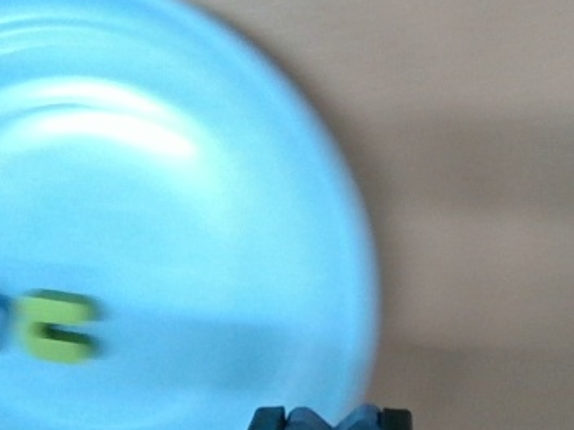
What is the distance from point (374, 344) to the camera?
220mm

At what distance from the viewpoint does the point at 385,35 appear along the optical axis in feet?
0.658

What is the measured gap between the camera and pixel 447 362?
0.713 feet

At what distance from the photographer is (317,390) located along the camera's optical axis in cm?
21.1

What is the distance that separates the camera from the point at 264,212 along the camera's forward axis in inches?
8.38

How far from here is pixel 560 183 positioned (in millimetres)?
199

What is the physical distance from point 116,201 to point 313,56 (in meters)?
0.082

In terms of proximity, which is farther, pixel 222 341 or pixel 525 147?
pixel 222 341

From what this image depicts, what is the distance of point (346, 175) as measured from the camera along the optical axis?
211 mm

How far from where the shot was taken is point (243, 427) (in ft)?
0.750

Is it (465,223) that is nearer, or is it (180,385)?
(465,223)

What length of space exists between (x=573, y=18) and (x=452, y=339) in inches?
4.46

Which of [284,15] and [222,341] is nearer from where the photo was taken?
[284,15]

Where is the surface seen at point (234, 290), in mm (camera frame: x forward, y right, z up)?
(221, -18, -26)

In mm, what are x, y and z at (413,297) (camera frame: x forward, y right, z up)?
(215, 44, -28)

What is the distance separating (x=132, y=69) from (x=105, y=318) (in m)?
0.087

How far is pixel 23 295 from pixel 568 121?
195 mm

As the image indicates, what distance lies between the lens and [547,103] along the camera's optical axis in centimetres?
19.5

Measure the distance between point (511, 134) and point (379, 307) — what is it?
0.241 feet

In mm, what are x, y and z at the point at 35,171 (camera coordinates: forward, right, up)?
(225, -84, 14)
